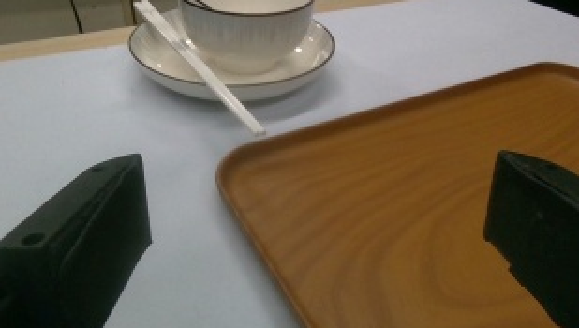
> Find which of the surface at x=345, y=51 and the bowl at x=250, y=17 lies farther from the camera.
the surface at x=345, y=51
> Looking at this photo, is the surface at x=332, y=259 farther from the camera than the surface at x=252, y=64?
no
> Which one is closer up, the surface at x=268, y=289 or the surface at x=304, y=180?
the surface at x=268, y=289
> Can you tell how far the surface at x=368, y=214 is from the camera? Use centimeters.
23.6 cm
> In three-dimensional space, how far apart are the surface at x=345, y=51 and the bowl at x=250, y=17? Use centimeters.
15.8 cm
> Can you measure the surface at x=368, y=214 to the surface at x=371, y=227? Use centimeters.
1.0 cm
